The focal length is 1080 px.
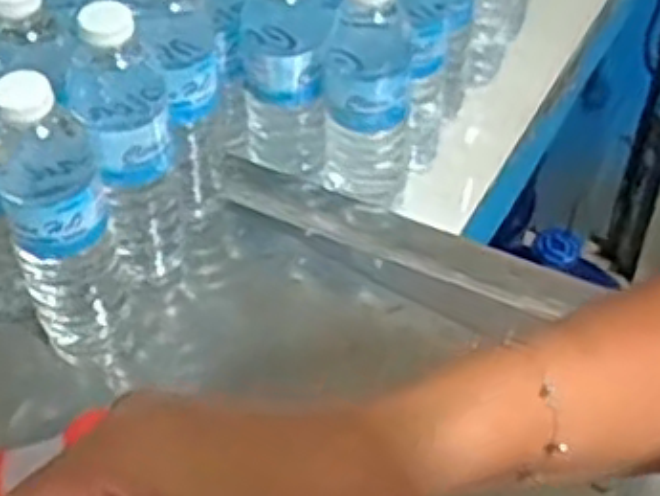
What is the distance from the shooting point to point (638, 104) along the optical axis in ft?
5.51

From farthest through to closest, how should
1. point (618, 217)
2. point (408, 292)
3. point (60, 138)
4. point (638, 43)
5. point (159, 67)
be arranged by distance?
point (618, 217) → point (638, 43) → point (408, 292) → point (159, 67) → point (60, 138)

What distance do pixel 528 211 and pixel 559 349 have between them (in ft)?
5.00

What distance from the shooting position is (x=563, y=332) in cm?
36.1

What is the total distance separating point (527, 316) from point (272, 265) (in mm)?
178

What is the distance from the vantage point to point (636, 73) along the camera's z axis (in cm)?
161.5

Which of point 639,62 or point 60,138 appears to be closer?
point 60,138

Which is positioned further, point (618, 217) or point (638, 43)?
point (618, 217)

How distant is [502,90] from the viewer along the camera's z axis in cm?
98.5

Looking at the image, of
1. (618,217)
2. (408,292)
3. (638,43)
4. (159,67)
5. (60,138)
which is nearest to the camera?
(60,138)

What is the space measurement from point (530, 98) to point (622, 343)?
2.078 ft

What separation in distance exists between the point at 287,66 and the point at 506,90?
0.30 meters

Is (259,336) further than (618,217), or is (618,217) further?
(618,217)

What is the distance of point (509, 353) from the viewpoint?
0.35 meters

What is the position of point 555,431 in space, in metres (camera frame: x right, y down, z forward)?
(0.073, 0.059, 0.350)

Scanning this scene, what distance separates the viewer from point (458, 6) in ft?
2.70

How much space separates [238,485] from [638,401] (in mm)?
143

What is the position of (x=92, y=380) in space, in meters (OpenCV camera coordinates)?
(-0.158, 0.088, 0.711)

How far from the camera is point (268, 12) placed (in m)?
0.78

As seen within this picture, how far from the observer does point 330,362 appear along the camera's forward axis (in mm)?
718

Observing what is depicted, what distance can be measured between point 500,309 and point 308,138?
19.7 centimetres

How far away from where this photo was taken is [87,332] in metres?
0.70

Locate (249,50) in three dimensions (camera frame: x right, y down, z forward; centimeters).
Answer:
(-5.9, -14.4, 78.8)
